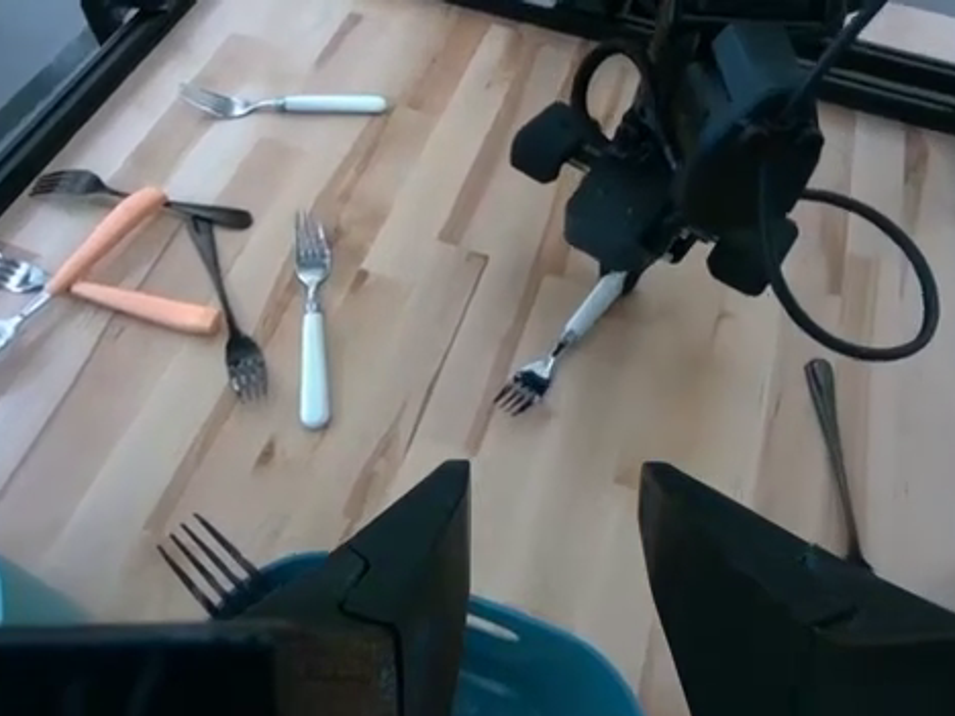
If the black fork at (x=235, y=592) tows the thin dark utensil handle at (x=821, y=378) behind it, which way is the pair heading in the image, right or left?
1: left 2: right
1
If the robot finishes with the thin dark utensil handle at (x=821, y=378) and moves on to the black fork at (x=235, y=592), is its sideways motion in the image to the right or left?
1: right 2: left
2
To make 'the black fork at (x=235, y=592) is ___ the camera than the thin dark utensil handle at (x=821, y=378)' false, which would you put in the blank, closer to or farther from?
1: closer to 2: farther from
2
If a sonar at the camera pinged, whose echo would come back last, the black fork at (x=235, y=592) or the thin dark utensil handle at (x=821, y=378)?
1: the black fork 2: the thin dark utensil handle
2
